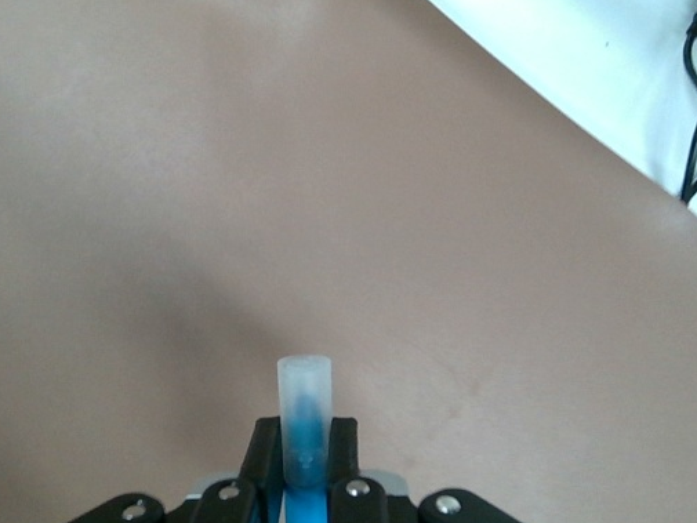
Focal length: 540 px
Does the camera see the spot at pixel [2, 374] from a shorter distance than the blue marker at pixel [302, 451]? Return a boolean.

false

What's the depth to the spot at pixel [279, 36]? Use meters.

Around 0.429 m.

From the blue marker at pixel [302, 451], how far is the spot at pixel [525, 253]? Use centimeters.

Around 29.8 cm.

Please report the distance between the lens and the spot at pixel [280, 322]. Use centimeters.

It's roughly 38.7 cm from the lens.

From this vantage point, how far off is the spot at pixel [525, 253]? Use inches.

Roughly 15.8 in from the viewpoint.

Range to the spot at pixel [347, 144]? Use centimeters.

It's 41.4 cm away.

